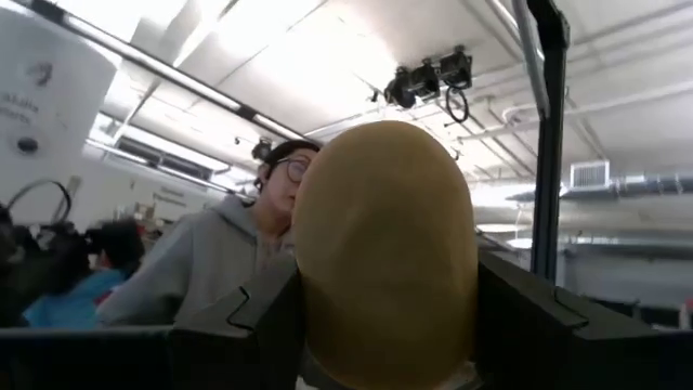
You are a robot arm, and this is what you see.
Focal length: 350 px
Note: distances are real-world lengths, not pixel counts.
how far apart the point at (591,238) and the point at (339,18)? It's about 4.43 m.
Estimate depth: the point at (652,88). The camera is 2.70 m from the point at (652,88).
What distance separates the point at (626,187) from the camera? Estimated at 3.72 m.
